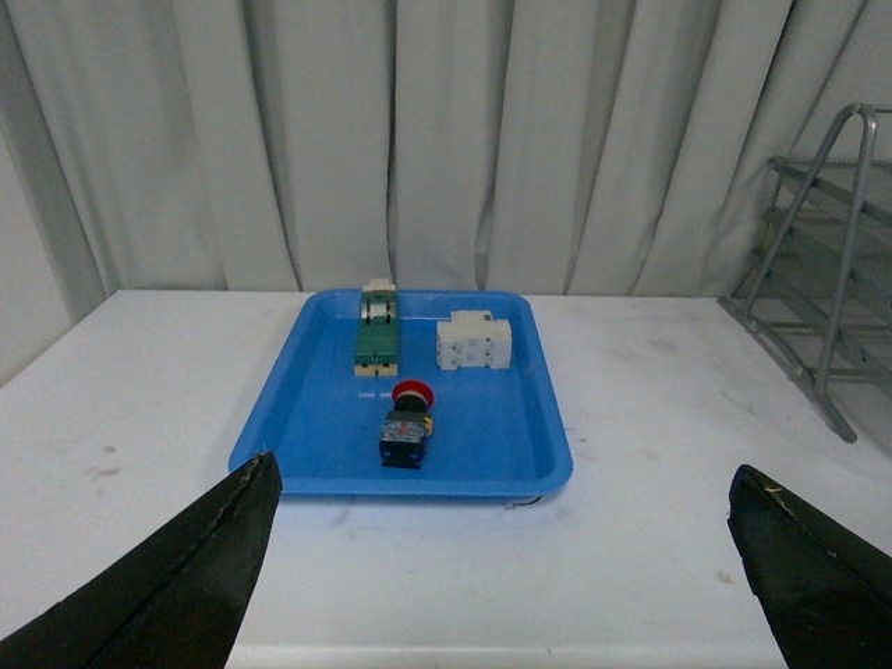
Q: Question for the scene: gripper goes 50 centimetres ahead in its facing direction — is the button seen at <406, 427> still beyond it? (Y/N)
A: N
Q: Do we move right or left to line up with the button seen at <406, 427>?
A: Left, that's it.
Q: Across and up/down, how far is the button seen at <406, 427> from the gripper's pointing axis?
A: It's 4.1 centimetres to the left and 22.4 centimetres down.
